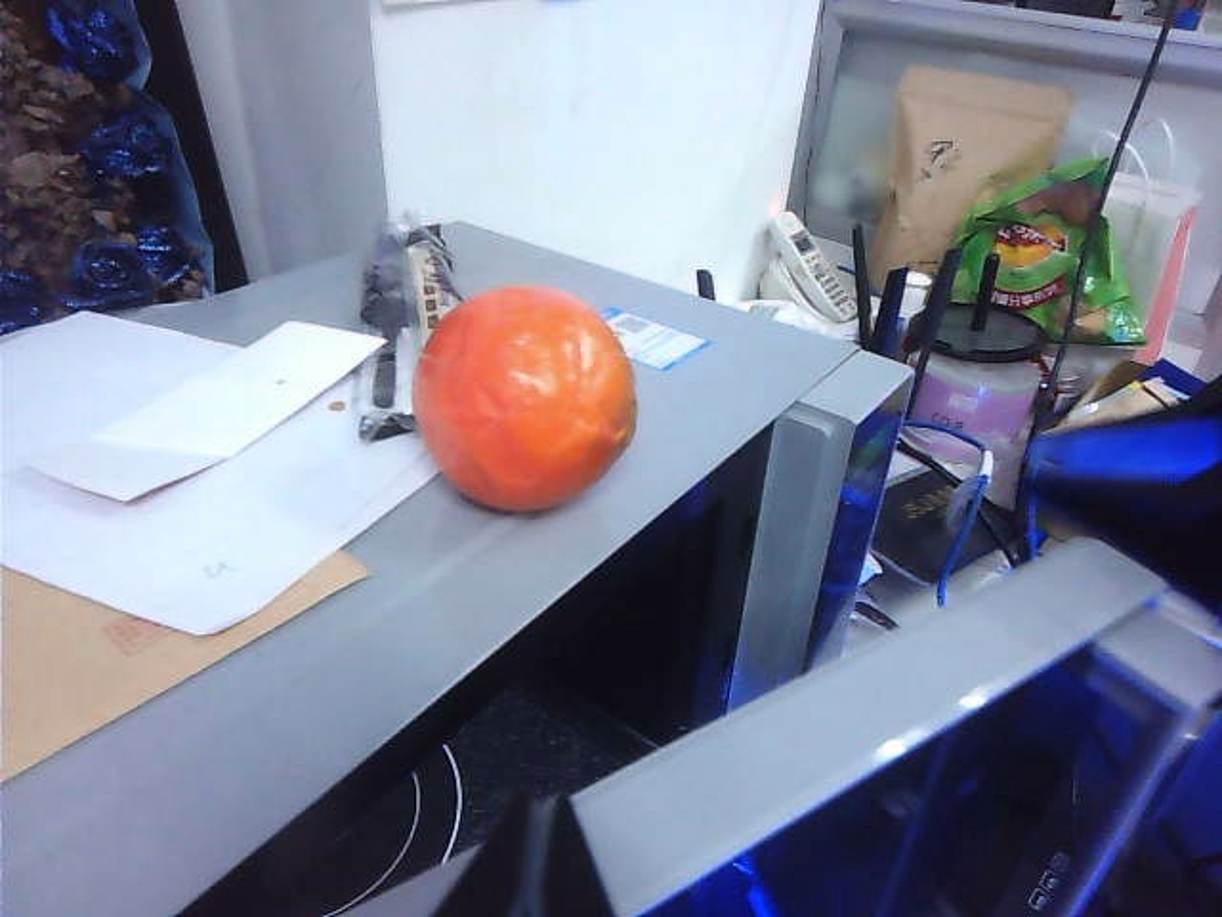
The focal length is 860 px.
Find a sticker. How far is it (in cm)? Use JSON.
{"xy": [653, 339], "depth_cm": 43.9}
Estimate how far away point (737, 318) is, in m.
0.470
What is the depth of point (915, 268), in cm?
105.0
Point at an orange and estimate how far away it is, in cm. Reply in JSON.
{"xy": [526, 398], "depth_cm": 26.8}
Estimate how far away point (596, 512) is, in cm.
31.6
